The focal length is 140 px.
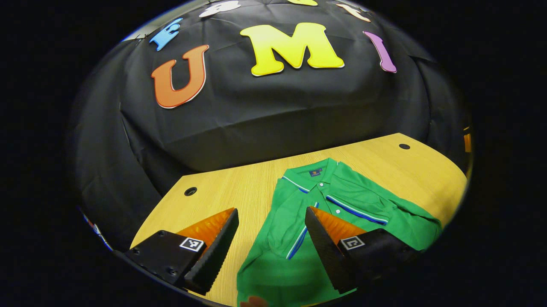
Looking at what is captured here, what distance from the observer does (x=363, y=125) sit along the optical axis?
0.43m

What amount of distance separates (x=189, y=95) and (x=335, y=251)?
0.58 metres

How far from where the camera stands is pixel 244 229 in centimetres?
22.5

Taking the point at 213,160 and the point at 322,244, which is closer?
the point at 322,244

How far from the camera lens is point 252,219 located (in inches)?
9.68

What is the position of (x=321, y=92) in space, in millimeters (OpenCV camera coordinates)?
(158, -232, 378)

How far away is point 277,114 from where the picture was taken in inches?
16.45

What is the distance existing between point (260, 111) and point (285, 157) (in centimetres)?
20.2

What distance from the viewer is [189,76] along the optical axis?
359 millimetres

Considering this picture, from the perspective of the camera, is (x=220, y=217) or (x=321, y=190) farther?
(x=321, y=190)

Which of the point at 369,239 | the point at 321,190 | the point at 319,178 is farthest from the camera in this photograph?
the point at 319,178

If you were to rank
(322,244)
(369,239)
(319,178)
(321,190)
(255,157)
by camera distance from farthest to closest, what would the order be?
(255,157)
(319,178)
(321,190)
(322,244)
(369,239)

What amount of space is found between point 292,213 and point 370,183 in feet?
0.62

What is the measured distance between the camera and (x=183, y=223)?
0.800 ft

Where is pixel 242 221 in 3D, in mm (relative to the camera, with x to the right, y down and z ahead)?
(-61, 154, 245)

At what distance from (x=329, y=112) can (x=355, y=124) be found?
4.89 inches

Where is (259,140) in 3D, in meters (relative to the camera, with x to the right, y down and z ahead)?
(-0.046, -0.061, 0.462)

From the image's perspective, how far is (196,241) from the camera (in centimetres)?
6.4

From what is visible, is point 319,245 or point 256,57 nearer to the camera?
point 319,245

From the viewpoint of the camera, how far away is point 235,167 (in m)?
0.49

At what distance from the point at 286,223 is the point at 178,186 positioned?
43.6 cm

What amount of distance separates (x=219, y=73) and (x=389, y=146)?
2.264ft

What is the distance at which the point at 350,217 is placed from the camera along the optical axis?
192mm
